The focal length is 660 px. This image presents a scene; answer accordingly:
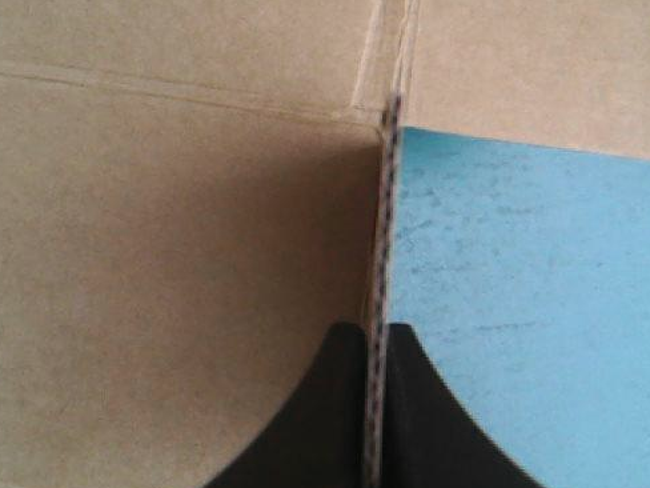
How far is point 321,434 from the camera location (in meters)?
0.084

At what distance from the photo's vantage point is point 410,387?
0.095 m

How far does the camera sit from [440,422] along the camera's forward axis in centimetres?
8.6

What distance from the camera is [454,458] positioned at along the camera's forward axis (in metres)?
0.078

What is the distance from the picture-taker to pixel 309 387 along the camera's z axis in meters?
0.096

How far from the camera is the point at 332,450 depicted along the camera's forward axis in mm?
80

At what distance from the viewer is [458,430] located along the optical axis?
0.085 m

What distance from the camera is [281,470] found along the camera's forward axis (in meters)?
0.076

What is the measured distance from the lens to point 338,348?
10.7 centimetres
